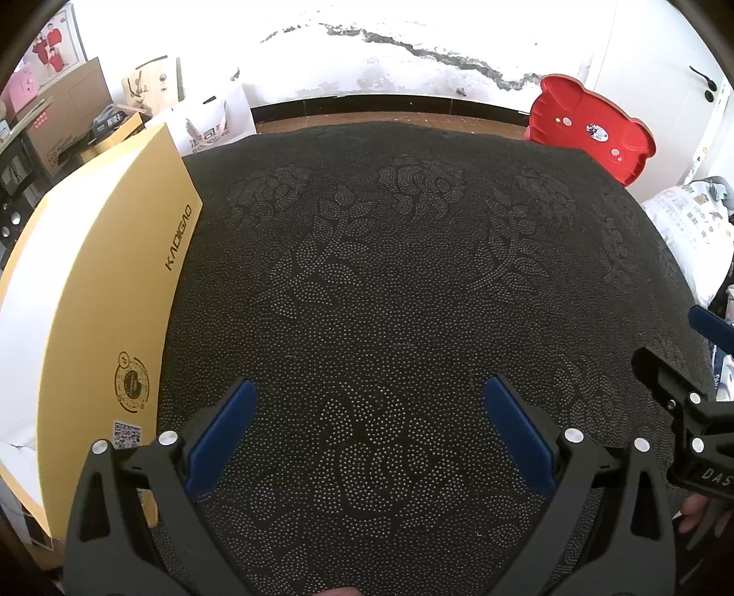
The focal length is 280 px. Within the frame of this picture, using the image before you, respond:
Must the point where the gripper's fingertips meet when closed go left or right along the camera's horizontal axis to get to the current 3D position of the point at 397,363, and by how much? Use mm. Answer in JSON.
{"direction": "right", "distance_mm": 19}

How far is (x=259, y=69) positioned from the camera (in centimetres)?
98.0

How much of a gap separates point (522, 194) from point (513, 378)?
21.2 cm

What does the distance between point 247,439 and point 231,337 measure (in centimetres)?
7.4

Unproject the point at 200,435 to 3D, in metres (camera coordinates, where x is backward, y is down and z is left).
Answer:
(-0.067, 0.042, 0.051)

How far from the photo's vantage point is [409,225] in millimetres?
238

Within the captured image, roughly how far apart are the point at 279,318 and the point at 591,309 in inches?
10.48

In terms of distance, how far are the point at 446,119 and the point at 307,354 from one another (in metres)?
1.53

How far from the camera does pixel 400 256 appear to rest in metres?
0.22

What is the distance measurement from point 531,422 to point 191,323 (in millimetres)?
225

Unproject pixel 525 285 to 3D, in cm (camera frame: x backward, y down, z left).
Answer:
(-20.8, -1.1, -13.1)

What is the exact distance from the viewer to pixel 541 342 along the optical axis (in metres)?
0.18

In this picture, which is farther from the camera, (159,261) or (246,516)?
(159,261)

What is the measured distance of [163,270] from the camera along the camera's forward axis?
0.18m

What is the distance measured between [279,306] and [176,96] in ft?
5.03

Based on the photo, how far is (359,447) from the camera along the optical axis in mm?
151

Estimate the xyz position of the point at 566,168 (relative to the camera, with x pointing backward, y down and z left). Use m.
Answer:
(-0.314, -0.196, -0.302)

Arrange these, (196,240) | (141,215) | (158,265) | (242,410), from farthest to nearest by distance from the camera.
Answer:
(196,240) → (158,265) → (141,215) → (242,410)

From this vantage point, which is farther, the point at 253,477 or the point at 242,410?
the point at 253,477

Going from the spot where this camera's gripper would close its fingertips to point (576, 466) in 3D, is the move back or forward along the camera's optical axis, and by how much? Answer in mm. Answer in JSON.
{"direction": "back", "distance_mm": 82}

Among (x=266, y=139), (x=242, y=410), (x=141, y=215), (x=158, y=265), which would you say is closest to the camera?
(x=242, y=410)

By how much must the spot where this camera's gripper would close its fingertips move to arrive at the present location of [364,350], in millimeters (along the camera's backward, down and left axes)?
(-52, 0, 2)

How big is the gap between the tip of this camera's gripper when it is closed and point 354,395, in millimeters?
46

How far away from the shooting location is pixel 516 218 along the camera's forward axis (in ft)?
0.81

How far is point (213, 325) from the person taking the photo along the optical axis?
0.19 metres

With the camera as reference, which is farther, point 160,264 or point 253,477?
point 160,264

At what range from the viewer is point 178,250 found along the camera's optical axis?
0.20 metres
